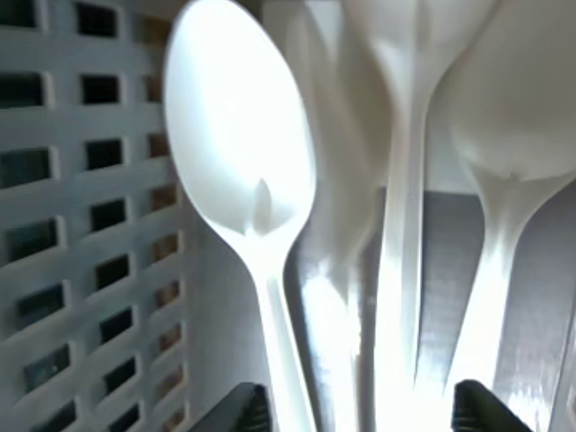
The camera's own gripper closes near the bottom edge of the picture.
Prompt: You're trying to reach the big white spoon @ <536, 84>. Move left or right?
Response: Right

Prompt: Seen from my wrist camera, is the big white spoon @ <536, 84> above or below my line, and how far (millimeters)?
Response: 52 mm up

Prompt: How far should I advance the hand so its fingertips are level with the big white spoon @ <536, 84> (millimeters)?
Response: Around 51 mm

